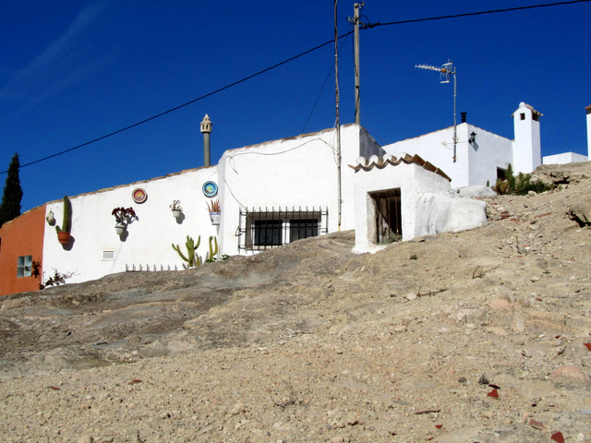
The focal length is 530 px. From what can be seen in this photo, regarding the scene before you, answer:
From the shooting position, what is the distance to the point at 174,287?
829 cm

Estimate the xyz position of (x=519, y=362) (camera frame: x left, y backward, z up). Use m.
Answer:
(-1.72, -4.05, -1.08)

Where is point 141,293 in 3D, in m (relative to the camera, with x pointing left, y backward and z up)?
(2.42, -8.32, -1.13)

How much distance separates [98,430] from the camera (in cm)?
333

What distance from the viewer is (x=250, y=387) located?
394 centimetres

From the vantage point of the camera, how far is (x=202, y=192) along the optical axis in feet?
41.8

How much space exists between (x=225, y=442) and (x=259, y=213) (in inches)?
359

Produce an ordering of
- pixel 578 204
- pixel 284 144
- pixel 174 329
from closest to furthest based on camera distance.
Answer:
pixel 174 329 < pixel 578 204 < pixel 284 144

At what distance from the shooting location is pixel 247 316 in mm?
5969

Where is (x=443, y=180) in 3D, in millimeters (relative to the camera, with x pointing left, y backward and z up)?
(-2630, -9367, 729)

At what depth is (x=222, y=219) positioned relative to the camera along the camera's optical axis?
483 inches

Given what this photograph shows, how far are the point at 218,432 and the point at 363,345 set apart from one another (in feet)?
6.01

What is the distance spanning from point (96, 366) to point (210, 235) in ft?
25.4

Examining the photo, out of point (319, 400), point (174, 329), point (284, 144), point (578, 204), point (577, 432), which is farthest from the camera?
point (284, 144)

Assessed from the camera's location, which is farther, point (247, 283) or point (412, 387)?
point (247, 283)

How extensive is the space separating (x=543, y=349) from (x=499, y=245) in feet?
9.97

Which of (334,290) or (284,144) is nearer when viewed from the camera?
(334,290)

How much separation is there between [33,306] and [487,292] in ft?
20.5

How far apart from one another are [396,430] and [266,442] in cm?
78

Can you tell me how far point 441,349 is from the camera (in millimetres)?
4406

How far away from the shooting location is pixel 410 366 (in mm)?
4160

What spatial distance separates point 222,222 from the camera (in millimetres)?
12242
